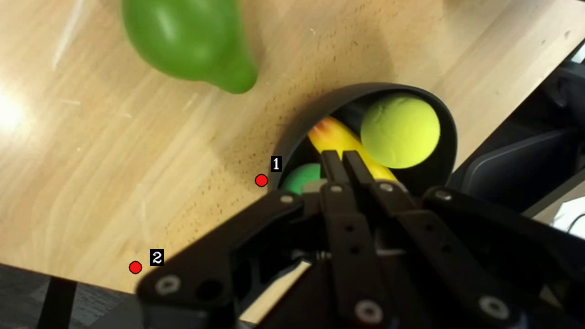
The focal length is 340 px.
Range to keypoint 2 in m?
0.301 metres
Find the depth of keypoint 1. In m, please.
0.302 metres
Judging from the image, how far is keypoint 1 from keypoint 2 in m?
0.137 metres
